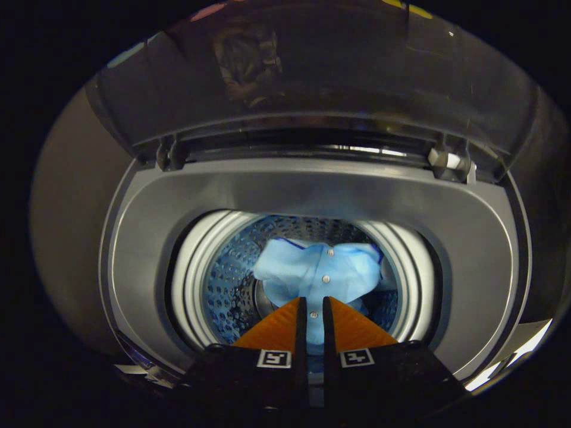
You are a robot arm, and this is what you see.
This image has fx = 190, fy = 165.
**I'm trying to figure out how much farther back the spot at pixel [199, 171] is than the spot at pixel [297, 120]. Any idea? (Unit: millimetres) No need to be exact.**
28 millimetres

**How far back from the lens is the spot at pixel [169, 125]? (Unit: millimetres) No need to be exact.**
127 millimetres

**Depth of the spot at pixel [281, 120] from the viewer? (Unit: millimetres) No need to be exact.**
118 millimetres

